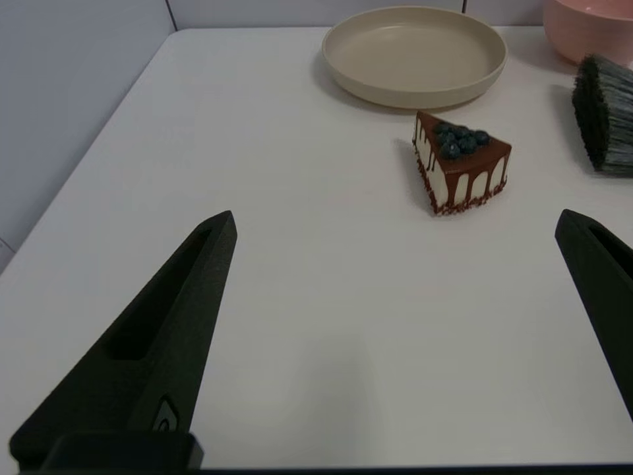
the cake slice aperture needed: 7.5 cm
